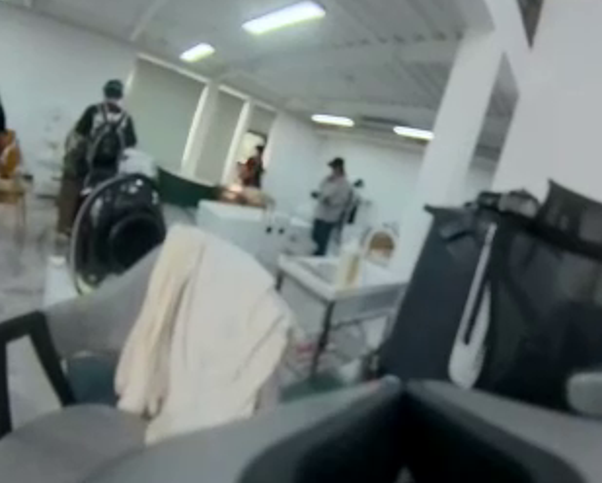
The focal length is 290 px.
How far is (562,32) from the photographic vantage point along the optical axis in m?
1.686

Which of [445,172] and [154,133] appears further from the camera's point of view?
[154,133]

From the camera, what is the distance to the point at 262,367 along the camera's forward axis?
0.477 m

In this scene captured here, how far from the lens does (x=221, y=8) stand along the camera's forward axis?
10.199ft

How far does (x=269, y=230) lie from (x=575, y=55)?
3926 millimetres

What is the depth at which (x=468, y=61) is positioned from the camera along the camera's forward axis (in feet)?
5.217

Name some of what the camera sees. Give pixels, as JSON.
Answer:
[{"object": "seat", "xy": [59, 468]}]

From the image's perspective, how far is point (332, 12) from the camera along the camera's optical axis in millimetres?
2520

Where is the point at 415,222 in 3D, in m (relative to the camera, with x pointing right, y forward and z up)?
(0.737, 1.804, 0.123)

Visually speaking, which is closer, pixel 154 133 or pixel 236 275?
pixel 236 275

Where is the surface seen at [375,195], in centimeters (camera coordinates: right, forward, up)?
(151.0, 597.4, 97.0)

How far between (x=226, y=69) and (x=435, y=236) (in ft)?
18.362

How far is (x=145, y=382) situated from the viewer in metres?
0.582

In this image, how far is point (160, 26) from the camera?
395.1 centimetres

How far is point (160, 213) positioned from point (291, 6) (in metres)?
2.153

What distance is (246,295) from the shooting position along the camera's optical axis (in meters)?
0.545

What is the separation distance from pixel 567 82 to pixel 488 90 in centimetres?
111.9

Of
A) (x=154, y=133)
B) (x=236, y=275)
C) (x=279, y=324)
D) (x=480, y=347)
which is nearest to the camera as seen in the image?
(x=279, y=324)
